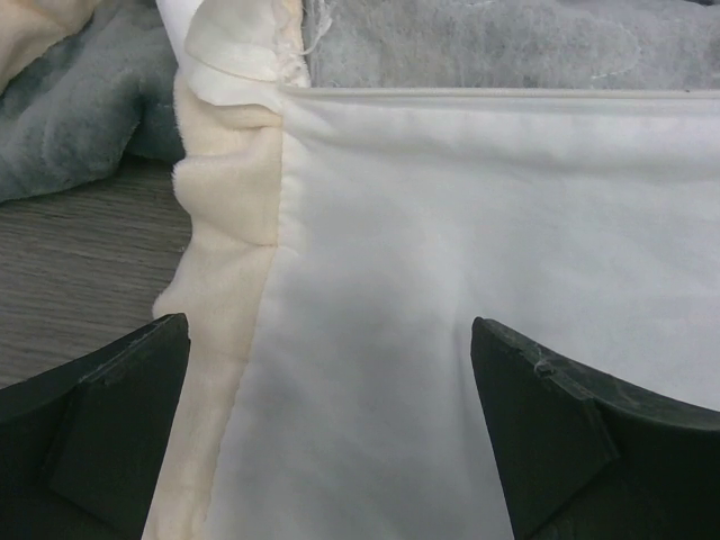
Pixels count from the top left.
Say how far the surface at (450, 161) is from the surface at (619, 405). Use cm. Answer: around 10.3 cm
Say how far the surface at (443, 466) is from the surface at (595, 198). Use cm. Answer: around 9.9 cm
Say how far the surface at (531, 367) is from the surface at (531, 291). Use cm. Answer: around 5.7 cm
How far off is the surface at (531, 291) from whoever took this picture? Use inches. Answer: around 6.3 in
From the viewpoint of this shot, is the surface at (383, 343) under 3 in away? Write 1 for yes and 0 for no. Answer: 0
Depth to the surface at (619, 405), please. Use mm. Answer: around 84 mm
